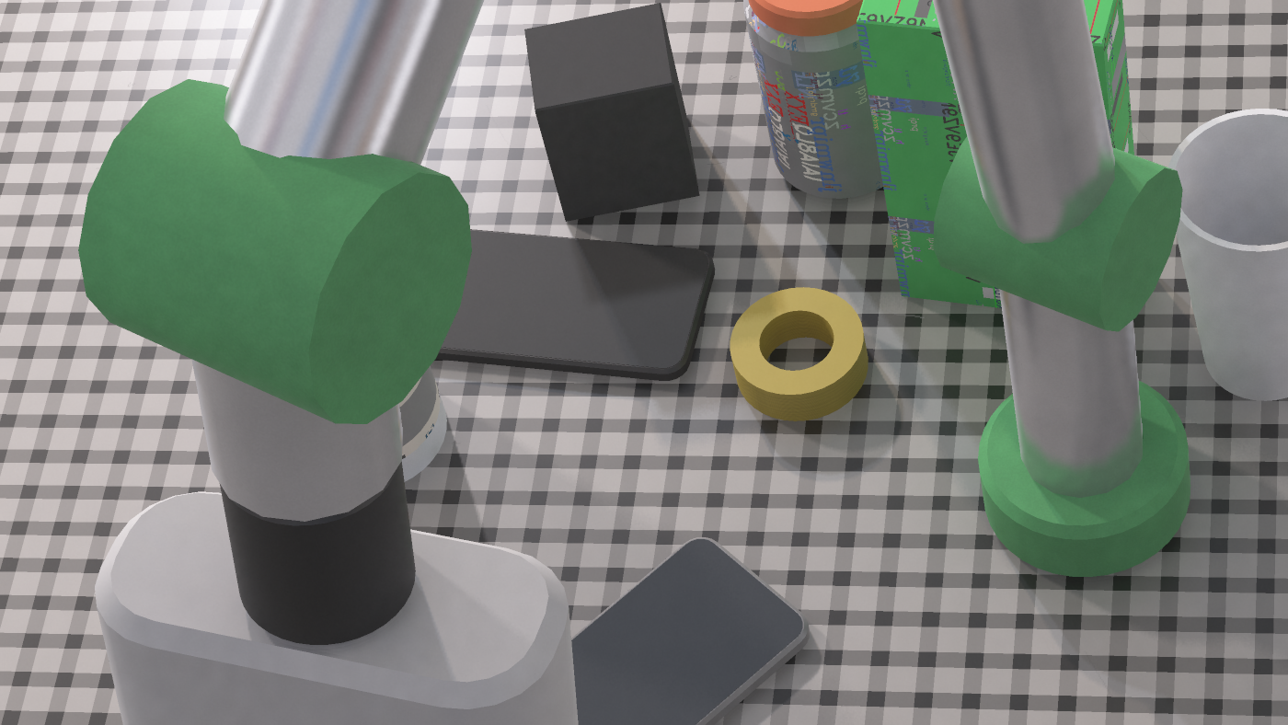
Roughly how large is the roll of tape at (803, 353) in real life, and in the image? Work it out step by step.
True span ≈ 5.6 cm
Endpoints: (734, 367), (864, 341)
Apparent span = sqrt((864 - 734)^2 + (367 - 341)^2) = 133 px
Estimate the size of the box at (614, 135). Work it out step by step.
True span ≈ 9.0 cm
Endpoints: (591, 16), (629, 209)
Apparent span = sqrt((629 - 591)^2 + (209 - 16)^2) = 197 px
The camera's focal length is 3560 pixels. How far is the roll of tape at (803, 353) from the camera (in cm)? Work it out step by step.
Depth = focal length * true span / apparent span = 3560 * 5.6 / 133 = 149.9 cm
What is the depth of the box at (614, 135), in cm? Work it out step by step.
Depth = focal length * true span / apparent span = 3560 * 9.0 / 197 = 162.6 cm
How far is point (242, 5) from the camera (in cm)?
171.3
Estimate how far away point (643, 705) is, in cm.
142.9
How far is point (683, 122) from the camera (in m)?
1.557
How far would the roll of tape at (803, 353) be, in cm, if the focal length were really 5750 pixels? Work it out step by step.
Depth = focal length * true span / apparent span = 5750 * 5.6 / 133 = 242.1 cm
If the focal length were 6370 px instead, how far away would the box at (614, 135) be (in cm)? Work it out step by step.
Depth = focal length * true span / apparent span = 6370 * 9.0 / 197 = 291.0 cm
